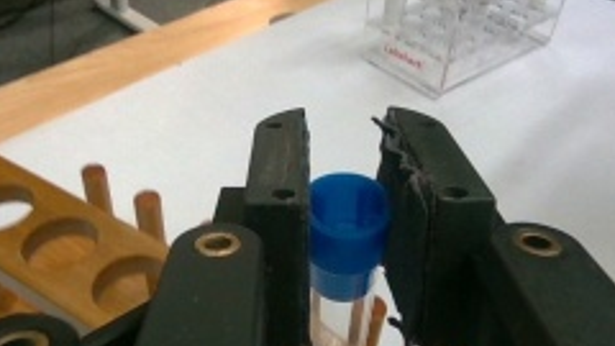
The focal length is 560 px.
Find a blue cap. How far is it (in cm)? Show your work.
Position in the image: (349, 208)
Opposite edges: (349, 175), (349, 298)
Size in pixels = 298 - 175 = 123 px
True size ≈ 2.0 cm
Depth = focal length × true size / size in pixels = 560 × 2.0 / 123 = 9.1 cm
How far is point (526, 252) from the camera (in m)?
0.07
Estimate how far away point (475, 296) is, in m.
0.08
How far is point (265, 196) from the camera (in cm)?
7.6
